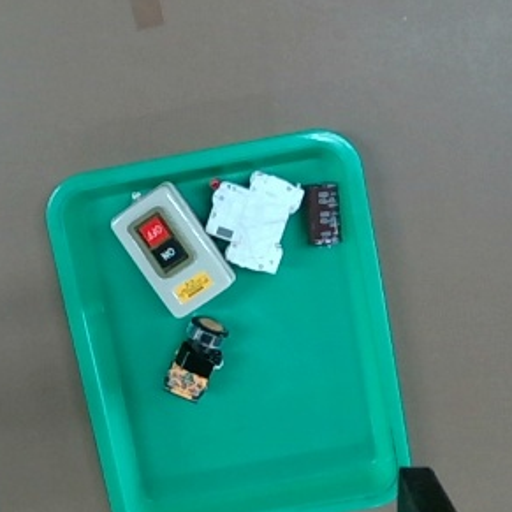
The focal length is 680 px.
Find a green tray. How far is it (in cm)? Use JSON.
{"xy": [294, 437], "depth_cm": 61.3}
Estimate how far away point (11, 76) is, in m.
0.572
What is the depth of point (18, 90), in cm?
57.4
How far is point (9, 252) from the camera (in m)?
0.593
